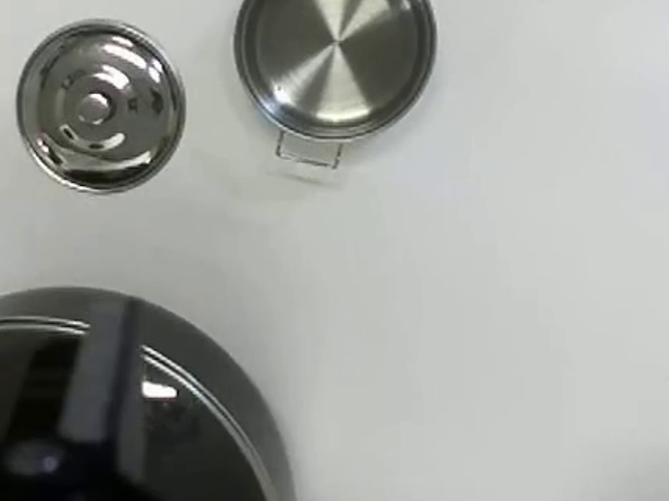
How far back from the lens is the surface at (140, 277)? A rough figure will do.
Estimated at 26 inches.
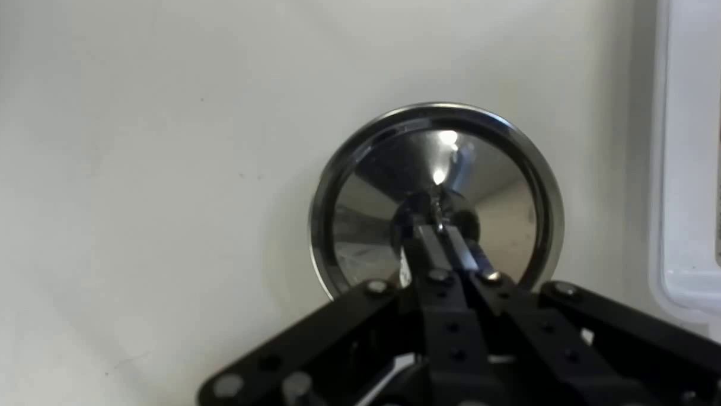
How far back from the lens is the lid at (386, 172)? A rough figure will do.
Estimated at 7 inches.
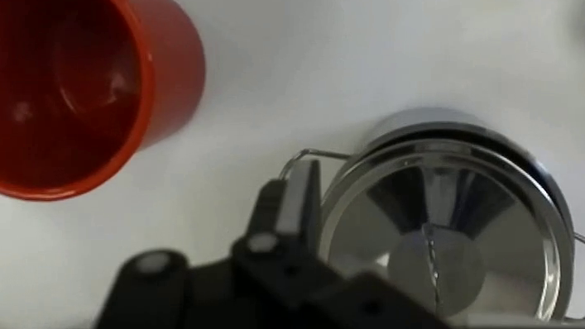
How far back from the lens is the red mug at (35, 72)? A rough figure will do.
Estimated at 12 inches.
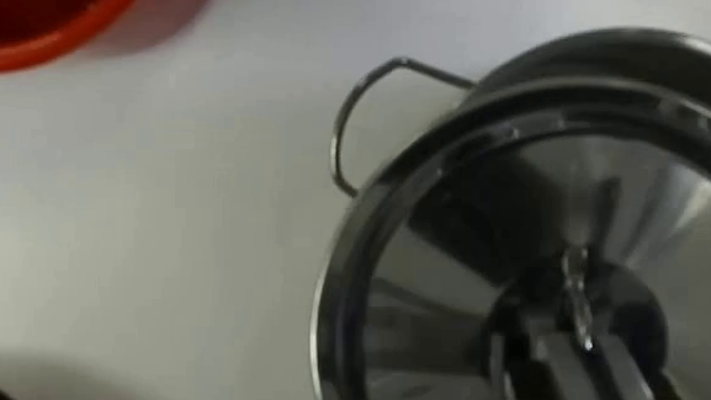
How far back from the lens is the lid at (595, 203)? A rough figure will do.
Estimated at 7 inches.
